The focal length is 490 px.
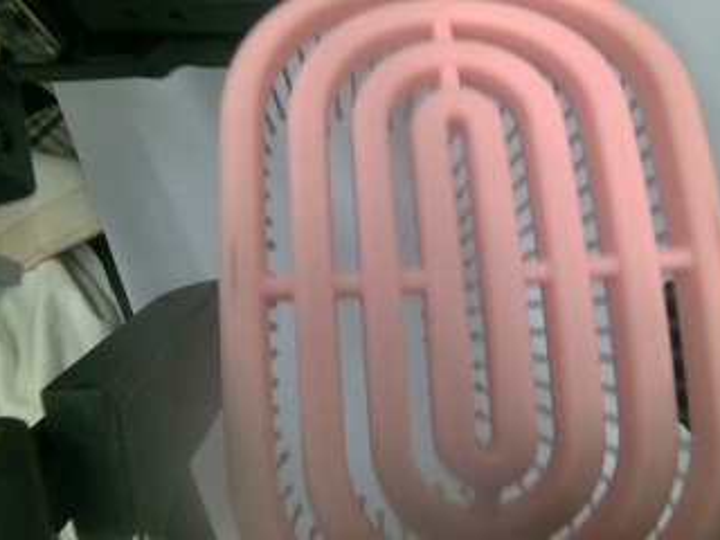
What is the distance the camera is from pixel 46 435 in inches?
2.51

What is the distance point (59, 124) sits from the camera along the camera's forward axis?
397 millimetres

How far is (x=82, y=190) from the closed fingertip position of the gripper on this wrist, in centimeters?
27.4

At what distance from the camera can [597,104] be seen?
0.228 ft

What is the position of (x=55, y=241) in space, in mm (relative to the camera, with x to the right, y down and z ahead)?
(-183, -17, 306)

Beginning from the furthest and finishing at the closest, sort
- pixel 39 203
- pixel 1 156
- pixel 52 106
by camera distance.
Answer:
pixel 52 106 → pixel 39 203 → pixel 1 156

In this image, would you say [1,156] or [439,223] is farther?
[1,156]

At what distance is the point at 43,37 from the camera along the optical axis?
0.11 meters

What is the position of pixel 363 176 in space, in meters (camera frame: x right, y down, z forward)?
(0.001, -0.013, 0.069)

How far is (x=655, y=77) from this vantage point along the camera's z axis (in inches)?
2.77

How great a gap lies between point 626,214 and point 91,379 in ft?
0.25

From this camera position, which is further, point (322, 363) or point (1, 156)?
point (1, 156)

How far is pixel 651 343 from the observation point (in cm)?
6.4

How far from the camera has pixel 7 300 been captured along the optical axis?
31.4 centimetres

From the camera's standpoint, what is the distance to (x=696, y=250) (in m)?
0.07

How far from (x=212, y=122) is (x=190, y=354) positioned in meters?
0.17

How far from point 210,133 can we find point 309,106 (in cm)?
16.5

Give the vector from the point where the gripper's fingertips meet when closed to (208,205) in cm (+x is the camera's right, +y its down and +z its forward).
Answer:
(-8.3, -3.5, 10.9)

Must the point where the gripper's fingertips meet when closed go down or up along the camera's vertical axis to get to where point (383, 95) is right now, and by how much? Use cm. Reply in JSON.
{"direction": "up", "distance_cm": 3.2}

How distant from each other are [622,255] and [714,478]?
33 millimetres

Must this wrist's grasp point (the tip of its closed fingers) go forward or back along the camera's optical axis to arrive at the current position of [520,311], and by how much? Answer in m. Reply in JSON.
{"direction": "back", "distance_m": 0.046}

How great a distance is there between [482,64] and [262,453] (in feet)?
0.21

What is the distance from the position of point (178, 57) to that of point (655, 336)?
0.398 feet

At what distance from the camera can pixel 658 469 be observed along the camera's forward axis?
6.2 cm

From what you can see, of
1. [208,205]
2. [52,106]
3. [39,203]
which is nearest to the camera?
[208,205]

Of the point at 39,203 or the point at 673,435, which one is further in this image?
the point at 39,203

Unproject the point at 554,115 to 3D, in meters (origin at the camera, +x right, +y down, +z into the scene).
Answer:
(0.029, -0.023, 0.070)
